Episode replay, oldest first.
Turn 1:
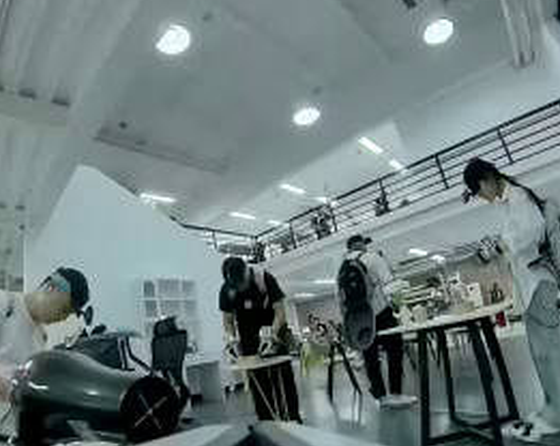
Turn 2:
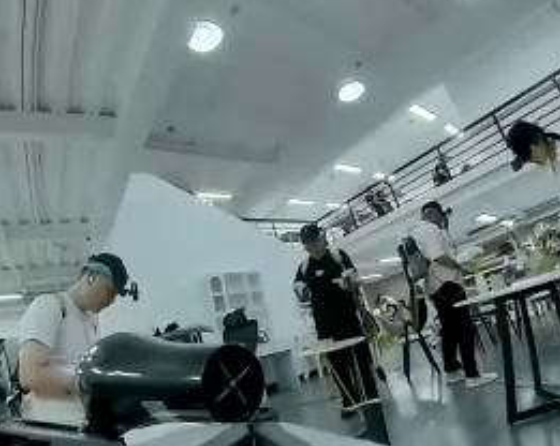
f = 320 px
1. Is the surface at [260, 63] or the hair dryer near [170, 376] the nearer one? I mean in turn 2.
The hair dryer near [170, 376]
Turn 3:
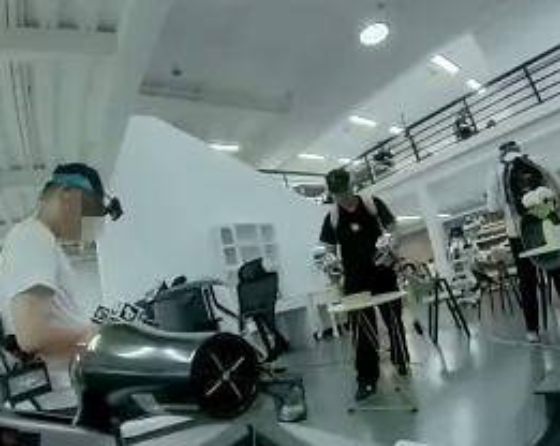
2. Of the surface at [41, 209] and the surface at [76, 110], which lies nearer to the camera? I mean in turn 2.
The surface at [76, 110]
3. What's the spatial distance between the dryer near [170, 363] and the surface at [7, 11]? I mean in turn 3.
2.21 m
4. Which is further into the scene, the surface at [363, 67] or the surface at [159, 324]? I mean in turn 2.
The surface at [363, 67]
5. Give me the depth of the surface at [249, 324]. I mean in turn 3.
2.66 m
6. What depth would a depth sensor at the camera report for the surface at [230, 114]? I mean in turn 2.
6.95 m
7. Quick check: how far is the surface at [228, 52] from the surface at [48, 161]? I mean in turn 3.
4.41 m
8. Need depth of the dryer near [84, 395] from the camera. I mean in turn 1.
0.19 m
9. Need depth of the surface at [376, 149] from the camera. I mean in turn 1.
8.56 m
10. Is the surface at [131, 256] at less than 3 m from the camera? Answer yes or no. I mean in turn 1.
No
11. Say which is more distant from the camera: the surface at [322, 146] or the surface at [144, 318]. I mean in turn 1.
The surface at [322, 146]
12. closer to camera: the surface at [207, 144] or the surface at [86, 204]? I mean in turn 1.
The surface at [86, 204]
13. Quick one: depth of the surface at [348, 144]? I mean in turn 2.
8.57 m
